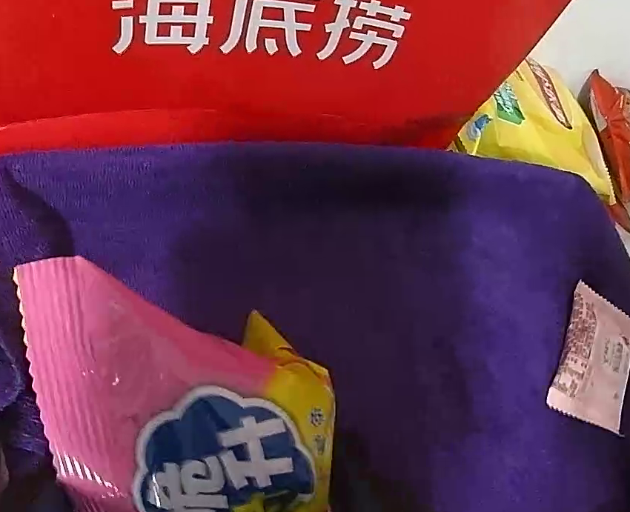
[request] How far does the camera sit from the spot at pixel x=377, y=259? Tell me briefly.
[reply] It's about 19.8 cm away.
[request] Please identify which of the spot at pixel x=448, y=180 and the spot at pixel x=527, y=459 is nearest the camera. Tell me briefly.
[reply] Pretty sure it's the spot at pixel x=527, y=459.
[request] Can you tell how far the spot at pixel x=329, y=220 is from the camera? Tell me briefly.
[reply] 19.7 cm or so.
